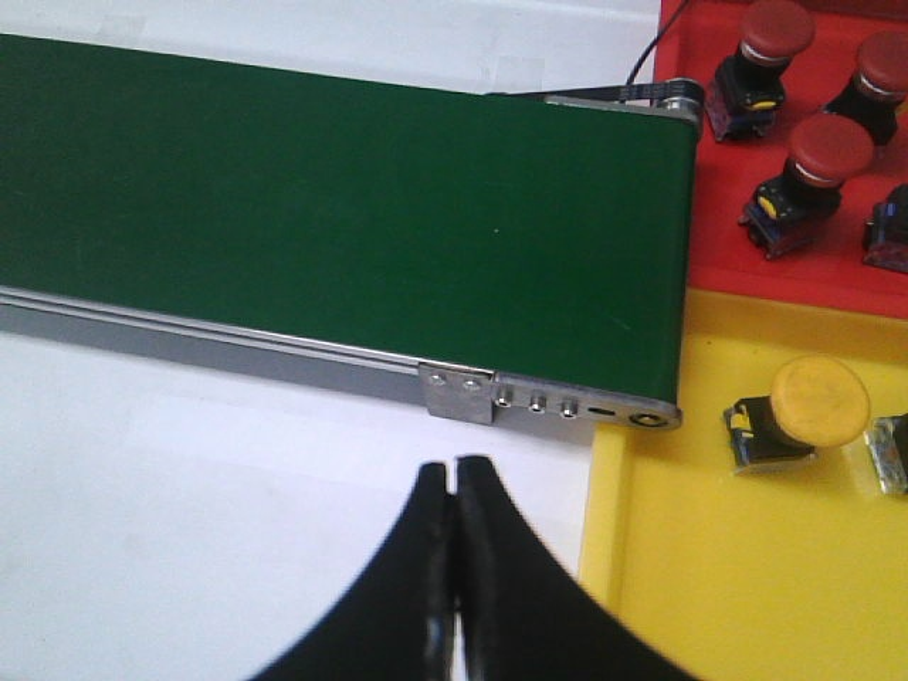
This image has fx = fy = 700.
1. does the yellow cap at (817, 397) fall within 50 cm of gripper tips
yes
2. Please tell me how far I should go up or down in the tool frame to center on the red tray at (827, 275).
3.9 cm down
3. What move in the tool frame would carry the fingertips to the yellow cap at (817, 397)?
14.3 cm right, 5.6 cm down, 15.7 cm forward
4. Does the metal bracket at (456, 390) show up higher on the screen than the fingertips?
yes
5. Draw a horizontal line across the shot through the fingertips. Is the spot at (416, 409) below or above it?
above
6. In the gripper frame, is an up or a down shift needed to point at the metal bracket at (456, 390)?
down
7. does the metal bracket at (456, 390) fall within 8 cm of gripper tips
no
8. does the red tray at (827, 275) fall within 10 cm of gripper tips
no
